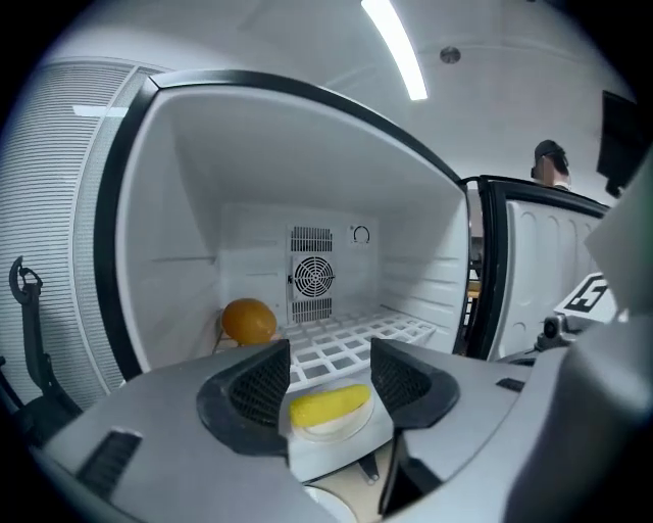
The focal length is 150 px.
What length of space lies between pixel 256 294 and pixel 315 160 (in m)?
0.229

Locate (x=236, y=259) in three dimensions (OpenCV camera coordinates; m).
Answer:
(-0.156, -0.004, 0.239)

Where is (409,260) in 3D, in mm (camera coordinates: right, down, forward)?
(168, -3, 296)

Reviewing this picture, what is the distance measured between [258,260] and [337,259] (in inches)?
6.19

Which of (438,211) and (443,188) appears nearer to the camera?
(443,188)

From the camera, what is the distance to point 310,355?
0.179 meters

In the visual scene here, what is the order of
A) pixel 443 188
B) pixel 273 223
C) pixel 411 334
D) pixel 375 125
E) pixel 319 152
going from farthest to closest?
1. pixel 273 223
2. pixel 411 334
3. pixel 443 188
4. pixel 319 152
5. pixel 375 125

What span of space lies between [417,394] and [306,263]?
0.259 metres

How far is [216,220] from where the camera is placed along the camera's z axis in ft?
0.651

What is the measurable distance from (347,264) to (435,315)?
20.5 cm

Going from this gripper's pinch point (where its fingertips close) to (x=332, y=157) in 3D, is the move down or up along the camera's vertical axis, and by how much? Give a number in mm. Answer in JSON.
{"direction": "up", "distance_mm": 156}

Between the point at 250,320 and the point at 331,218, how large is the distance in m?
0.239

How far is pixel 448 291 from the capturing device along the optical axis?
22.4 centimetres

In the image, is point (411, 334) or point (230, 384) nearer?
point (230, 384)

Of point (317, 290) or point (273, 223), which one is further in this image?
point (317, 290)

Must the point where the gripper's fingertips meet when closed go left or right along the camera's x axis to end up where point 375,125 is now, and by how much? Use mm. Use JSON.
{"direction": "right", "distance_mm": 32}

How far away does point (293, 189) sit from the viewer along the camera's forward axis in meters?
0.198

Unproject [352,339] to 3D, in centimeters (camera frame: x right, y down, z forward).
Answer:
(3.8, 11.9, 22.1)

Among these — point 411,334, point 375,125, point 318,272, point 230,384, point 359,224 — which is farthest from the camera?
point 359,224

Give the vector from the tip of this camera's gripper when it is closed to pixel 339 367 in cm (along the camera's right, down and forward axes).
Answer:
(0.6, 7.4, 5.6)

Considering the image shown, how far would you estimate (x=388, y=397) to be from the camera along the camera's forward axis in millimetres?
78

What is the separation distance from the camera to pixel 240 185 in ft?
0.540

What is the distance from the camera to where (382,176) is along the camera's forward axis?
0.548 ft

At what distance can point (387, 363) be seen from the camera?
0.285 feet

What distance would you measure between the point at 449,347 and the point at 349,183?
0.319 m

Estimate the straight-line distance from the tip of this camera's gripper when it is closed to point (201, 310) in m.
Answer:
0.154

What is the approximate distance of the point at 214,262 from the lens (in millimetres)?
201
